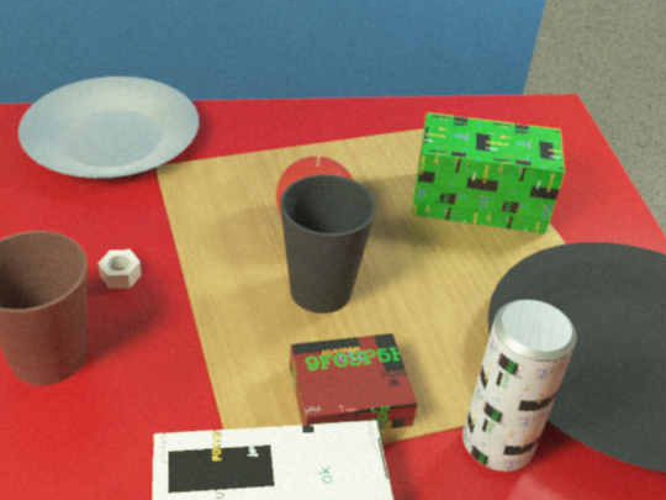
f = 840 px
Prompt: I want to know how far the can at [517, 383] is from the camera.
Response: The can at [517, 383] sits about 57.0 centimetres away.

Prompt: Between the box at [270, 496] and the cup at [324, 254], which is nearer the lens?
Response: The box is closest.

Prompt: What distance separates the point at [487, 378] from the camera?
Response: Roughly 59.1 centimetres from the viewpoint.

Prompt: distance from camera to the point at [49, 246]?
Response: Roughly 65.9 centimetres from the viewpoint.

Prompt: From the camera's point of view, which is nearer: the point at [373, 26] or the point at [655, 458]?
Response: It looks like the point at [655, 458] is nearer.

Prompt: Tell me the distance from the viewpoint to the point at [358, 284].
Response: That's 77.4 centimetres.

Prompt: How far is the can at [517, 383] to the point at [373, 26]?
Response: Roughly 70.6 centimetres in a straight line.

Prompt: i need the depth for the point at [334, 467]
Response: 59.5 centimetres, roughly.

